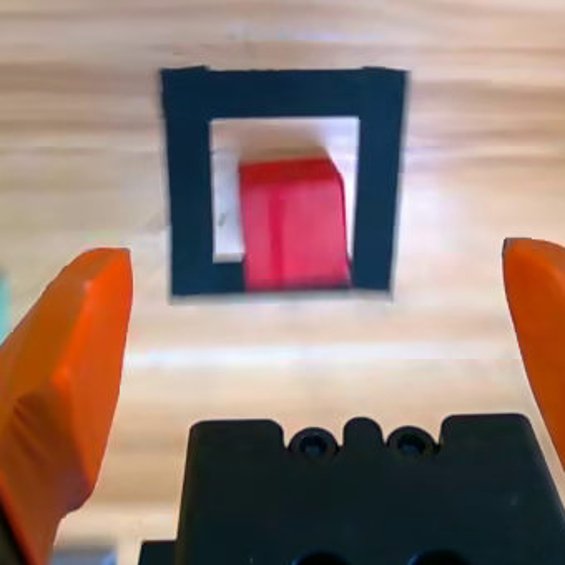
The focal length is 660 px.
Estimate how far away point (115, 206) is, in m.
0.285
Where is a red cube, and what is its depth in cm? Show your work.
Location: (291, 205)
Opposite edges: (290, 160), (298, 287)
Size in the image = √((298 − 290)² + (287 − 160)²) = 127 px
Real size ≈ 5.4 cm
Distance = focal length × real size ÷ size in the image = 660 × 5.4 ÷ 127 = 28.1 cm
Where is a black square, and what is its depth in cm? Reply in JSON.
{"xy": [203, 93], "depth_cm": 27.1}
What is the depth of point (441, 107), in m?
0.278
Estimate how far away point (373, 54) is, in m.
0.269
